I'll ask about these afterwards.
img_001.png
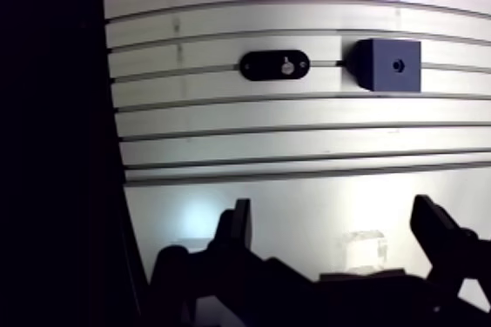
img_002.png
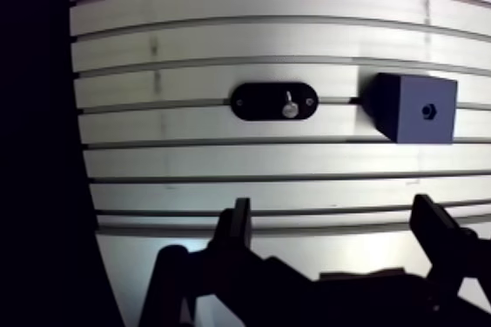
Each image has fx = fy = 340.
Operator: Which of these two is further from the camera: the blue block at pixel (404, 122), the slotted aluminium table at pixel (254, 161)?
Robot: slotted aluminium table
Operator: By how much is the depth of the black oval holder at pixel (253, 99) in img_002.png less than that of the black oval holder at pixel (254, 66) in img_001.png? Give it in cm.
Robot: 8.9
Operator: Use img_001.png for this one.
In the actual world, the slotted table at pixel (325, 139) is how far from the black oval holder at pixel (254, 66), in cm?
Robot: 16.0
